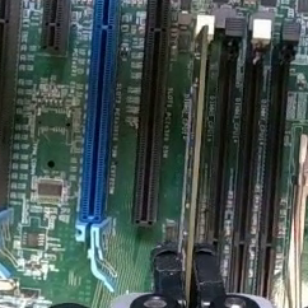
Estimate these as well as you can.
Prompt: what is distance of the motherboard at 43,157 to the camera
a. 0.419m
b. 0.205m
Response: b.

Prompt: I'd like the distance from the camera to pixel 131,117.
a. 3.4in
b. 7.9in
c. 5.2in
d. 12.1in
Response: b.

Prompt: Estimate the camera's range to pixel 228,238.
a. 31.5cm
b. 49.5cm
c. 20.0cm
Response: c.

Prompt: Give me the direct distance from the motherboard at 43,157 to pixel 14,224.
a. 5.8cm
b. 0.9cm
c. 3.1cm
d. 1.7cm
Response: c.

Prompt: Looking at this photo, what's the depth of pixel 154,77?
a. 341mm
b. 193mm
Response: b.

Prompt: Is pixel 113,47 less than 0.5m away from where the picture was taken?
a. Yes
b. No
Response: a.

